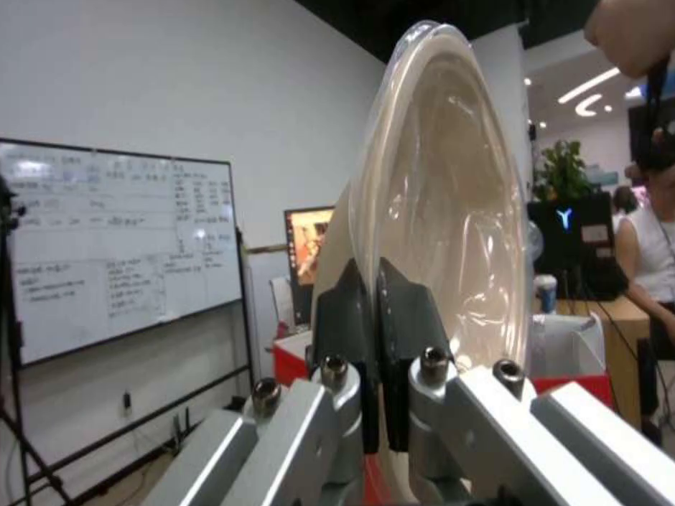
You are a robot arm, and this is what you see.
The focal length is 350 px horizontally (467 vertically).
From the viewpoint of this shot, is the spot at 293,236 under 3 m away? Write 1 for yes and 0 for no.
1

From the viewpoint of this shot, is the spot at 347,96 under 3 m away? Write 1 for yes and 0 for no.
0

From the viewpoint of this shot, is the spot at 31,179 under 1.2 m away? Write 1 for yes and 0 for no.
0

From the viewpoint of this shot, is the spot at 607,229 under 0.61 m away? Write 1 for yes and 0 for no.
0

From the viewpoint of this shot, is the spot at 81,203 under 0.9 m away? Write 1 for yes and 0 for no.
0

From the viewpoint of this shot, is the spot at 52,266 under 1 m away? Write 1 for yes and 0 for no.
0

